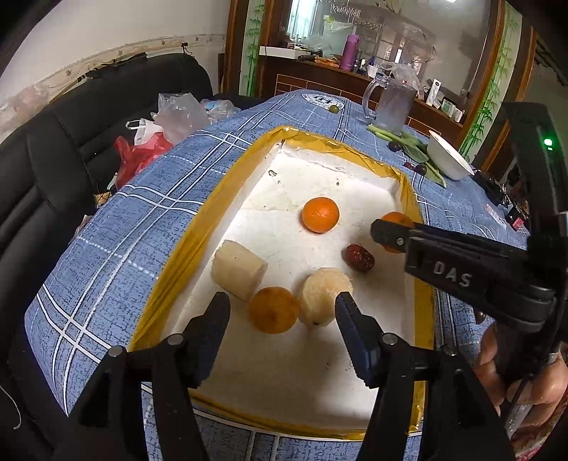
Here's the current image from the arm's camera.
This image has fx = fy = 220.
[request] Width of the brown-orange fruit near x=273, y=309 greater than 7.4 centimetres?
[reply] No.
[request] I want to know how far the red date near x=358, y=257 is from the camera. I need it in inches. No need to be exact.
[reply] About 7 inches from the camera.
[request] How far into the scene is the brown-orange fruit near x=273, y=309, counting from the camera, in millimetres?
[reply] The depth is 130 millimetres.
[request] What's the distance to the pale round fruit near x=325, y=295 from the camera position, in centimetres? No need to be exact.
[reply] The camera is 14 centimetres from the pale round fruit near x=325, y=295.
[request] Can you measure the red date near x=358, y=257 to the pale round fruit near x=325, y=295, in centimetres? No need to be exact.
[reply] 6 centimetres or so.
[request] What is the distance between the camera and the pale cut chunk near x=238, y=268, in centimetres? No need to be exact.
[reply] The depth is 14 centimetres.
